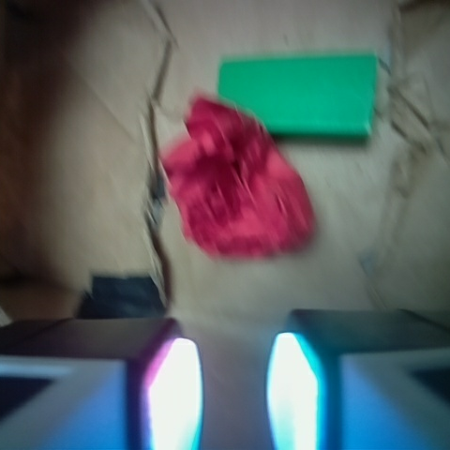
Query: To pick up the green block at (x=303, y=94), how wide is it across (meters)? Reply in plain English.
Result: From the image, the width of the green block at (x=303, y=94) is estimated at 0.031 meters.
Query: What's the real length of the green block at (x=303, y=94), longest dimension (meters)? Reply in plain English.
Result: The real-world length of the green block at (x=303, y=94) comes to approximately 0.060 meters.
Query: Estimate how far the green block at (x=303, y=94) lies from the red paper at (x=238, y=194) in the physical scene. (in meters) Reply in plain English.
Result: The red paper at (x=238, y=194) and the green block at (x=303, y=94) are 0.046 meters apart.
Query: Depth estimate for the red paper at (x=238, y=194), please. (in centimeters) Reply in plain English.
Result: The camera is separated from the red paper at (x=238, y=194) by 11.6 centimeters.
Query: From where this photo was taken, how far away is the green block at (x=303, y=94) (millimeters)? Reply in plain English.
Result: The z-distance from the camera to the green block at (x=303, y=94) is 116 millimeters.
